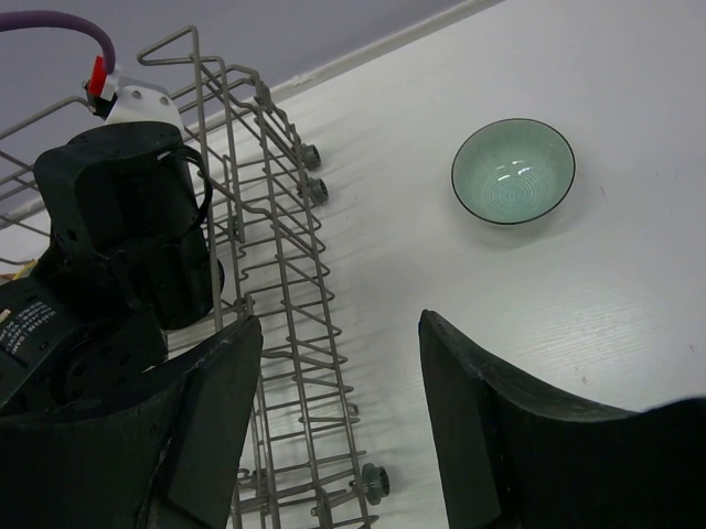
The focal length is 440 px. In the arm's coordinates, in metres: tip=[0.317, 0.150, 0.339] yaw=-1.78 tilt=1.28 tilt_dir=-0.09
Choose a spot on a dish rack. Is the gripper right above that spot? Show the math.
Dish rack: pixel (302, 473)
Where the gripper would land: (467, 400)
Gap right in the picture ≈ -0.167 m
Gap up in the picture ≈ -0.065 m
Picture right, in the arm's axes = (cos(yaw), sin(yaw)) = (cos(-1.78), sin(-1.78)) = (-0.208, -0.978)
Picture up, in the arm's axes = (-sin(yaw), cos(yaw)) = (0.978, -0.208)
Move = gap right × picture right + gap up × picture up = -0.167 × (-0.208, -0.978) + (-0.065) × (0.978, -0.208) = (-0.029, 0.177) m
Goal = tip + move = (0.317, 0.150) + (-0.029, 0.177) = (0.288, 0.327) m
Distance to move = √((-0.029)² + 0.177²) = 0.179 m
Lined up (within 0.02 m)? 0.179 ≥ 0.02, so no
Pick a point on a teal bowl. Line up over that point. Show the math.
Teal bowl: pixel (513, 171)
Where the gripper would land: (467, 400)
Gap right in the picture ≈ 0.073 m
Gap up in the picture ≈ 0.227 m
Picture right, in the arm's axes = (cos(yaw), sin(yaw)) = (cos(-1.78), sin(-1.78)) = (-0.208, -0.978)
Picture up, in the arm's axes = (-sin(yaw), cos(yaw)) = (0.978, -0.208)
Move = gap right × picture right + gap up × picture up = 0.073 × (-0.208, -0.978) + 0.227 × (0.978, -0.208) = (0.207, -0.119) m
Goal = tip + move = (0.317, 0.150) + (0.207, -0.119) = (0.524, 0.031) m
Distance to move = √(0.207² + (-0.119)²) = 0.239 m
Lined up before the move (within 0.02 m)? 0.239 ≥ 0.02, so no
